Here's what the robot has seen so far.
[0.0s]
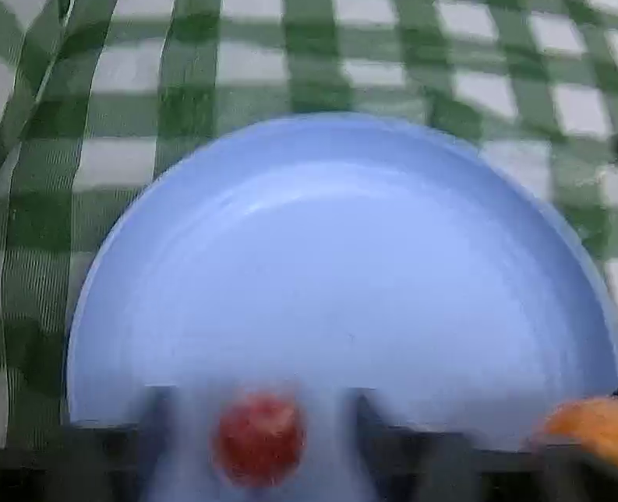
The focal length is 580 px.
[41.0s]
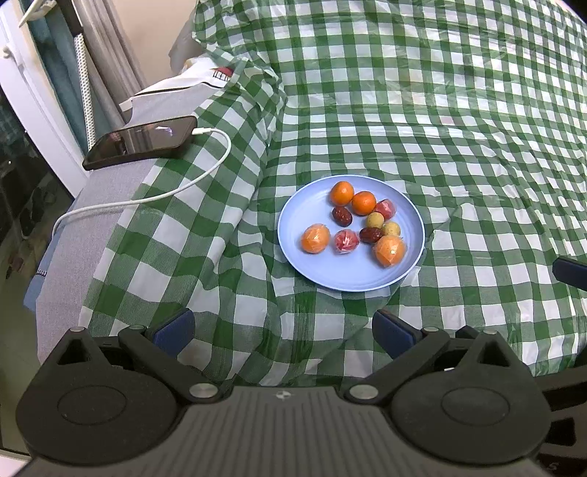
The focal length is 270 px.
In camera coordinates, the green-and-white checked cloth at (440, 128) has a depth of 48.4cm.
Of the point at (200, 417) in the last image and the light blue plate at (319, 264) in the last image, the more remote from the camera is the light blue plate at (319, 264) in the last image.
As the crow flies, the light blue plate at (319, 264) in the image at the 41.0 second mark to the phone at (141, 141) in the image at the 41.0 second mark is 27.9cm.
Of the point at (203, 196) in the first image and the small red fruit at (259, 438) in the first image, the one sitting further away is the point at (203, 196) in the first image.
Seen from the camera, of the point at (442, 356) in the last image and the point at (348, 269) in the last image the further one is the point at (348, 269) in the last image.
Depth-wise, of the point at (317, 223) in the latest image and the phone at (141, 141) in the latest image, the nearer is the phone at (141, 141) in the latest image.
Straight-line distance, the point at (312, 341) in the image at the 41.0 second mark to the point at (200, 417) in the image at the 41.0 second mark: 24.9cm.
